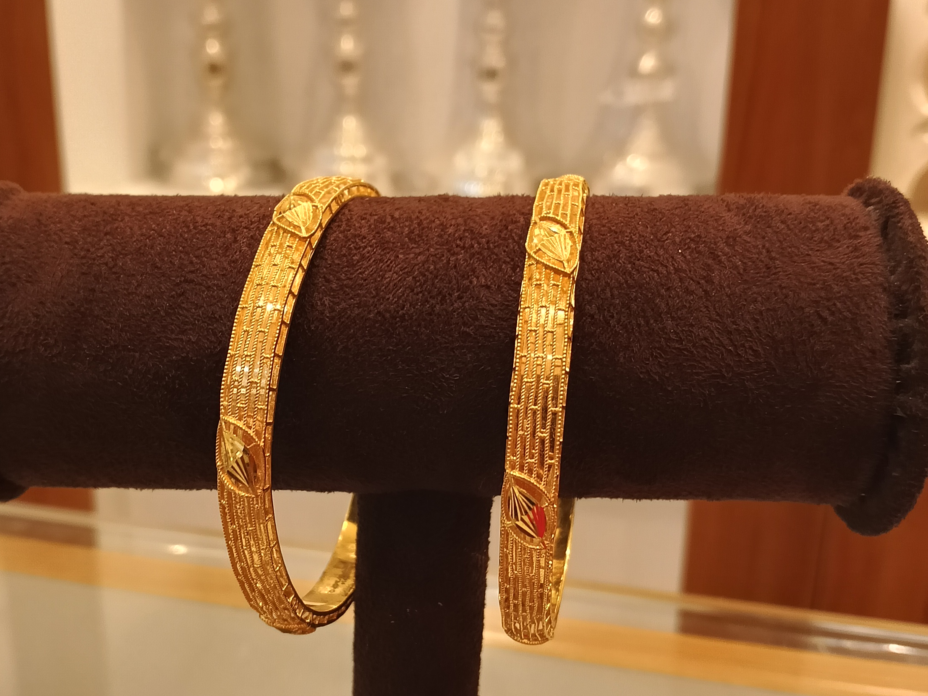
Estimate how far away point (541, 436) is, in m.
0.151
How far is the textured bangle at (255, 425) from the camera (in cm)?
15.9
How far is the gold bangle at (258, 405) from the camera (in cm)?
15.9
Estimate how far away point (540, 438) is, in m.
0.151
